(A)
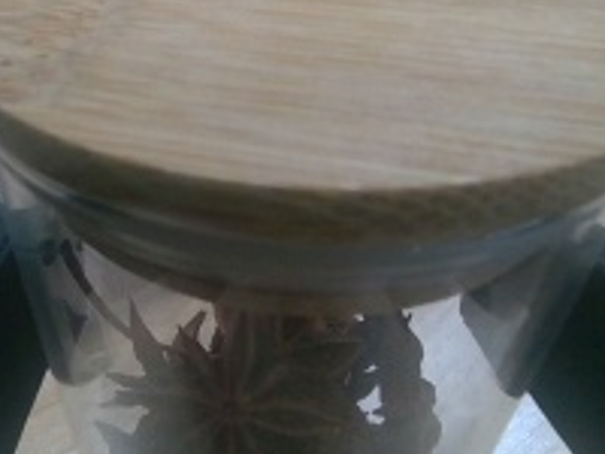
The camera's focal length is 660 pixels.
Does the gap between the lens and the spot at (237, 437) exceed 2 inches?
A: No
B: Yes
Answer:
B
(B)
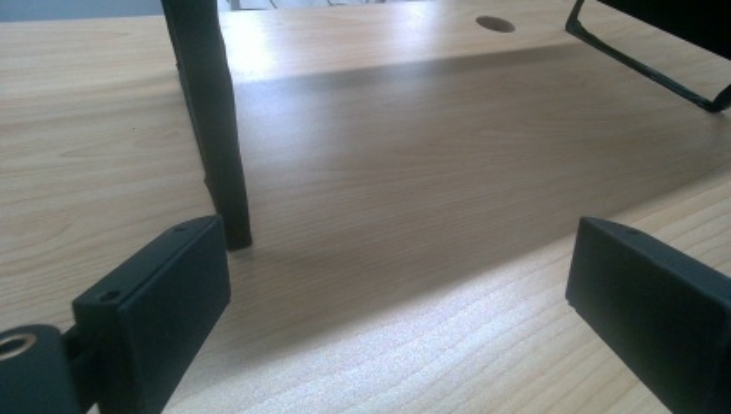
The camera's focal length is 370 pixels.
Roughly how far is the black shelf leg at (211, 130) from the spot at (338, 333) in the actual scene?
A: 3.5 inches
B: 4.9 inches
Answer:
A
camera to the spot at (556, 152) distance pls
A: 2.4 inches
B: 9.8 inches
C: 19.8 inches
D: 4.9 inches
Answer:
B
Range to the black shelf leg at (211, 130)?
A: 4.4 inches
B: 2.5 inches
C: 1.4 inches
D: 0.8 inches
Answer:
A
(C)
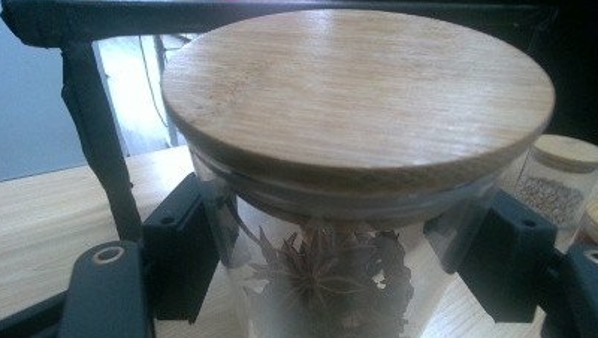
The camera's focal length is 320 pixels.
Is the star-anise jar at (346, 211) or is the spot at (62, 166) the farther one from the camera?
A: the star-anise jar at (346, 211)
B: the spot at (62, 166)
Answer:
B
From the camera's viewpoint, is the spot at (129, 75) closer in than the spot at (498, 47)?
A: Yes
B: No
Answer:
B
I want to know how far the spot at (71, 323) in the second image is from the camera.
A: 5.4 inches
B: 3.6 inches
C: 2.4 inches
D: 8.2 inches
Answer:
A
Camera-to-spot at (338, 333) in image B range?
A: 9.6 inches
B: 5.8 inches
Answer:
B
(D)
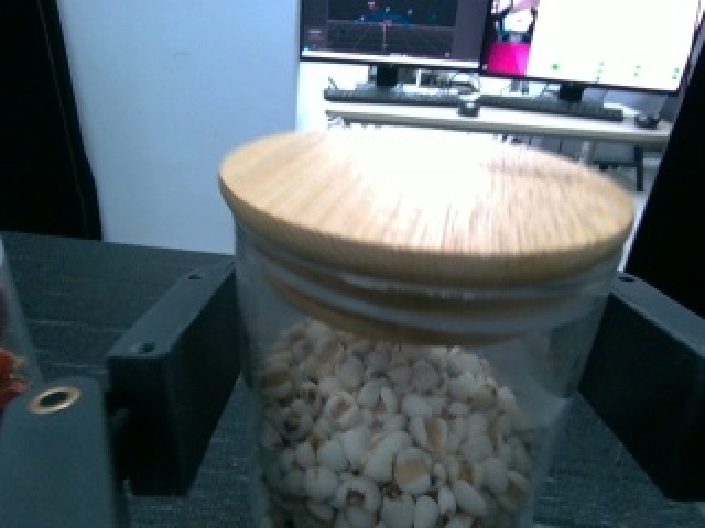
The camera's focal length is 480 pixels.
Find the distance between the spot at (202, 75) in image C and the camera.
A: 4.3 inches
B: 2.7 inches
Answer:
B
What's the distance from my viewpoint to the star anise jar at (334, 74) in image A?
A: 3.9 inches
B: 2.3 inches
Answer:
B
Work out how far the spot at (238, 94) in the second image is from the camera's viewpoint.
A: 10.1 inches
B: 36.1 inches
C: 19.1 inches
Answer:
A
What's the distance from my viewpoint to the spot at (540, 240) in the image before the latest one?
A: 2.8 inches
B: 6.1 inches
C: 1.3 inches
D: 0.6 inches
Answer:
A
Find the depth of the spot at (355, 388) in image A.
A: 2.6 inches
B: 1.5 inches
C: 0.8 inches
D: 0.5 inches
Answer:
A
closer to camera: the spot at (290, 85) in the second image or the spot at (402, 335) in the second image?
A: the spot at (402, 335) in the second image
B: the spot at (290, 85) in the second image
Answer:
A
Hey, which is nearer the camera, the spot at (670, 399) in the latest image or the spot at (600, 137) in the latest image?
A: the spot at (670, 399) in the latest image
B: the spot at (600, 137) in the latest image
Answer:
A
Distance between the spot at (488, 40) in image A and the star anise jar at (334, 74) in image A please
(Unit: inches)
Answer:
0.6 inches
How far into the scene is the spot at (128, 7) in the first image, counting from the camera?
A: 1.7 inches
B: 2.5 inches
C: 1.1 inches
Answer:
B
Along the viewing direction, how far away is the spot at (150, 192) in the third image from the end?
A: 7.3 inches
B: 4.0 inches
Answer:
A
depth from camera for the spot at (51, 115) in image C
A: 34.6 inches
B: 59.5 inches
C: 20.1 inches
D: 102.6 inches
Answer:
B
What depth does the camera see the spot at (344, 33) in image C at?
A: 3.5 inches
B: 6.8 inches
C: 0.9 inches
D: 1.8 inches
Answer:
A
